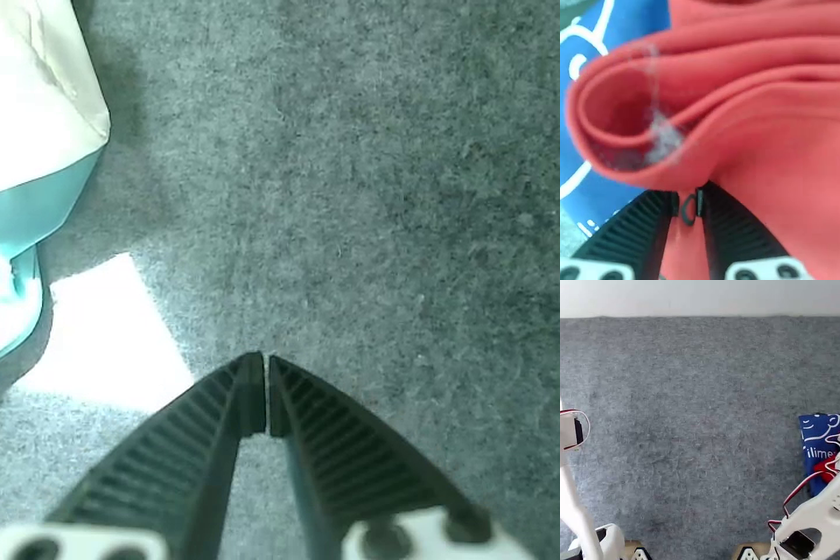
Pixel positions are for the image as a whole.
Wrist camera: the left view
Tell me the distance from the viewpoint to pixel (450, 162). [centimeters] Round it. That's 24 centimeters.
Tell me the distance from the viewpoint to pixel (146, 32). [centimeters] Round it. That's 25 centimeters.
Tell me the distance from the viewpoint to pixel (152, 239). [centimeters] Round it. That's 26 centimeters.
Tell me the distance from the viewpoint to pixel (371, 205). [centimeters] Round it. That's 25 centimeters.
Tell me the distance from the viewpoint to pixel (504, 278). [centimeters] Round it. That's 24 centimeters.
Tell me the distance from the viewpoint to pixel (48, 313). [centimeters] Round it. That's 26 centimeters.
